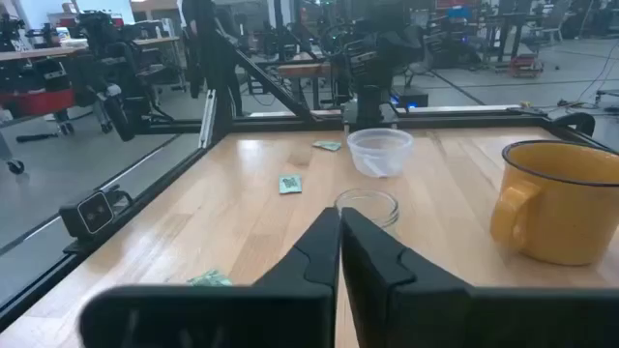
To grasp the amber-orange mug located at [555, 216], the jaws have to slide right.
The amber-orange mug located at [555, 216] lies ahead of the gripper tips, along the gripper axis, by 152 mm.
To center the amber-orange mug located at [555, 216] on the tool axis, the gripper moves 209 mm to the right and 78 mm down.
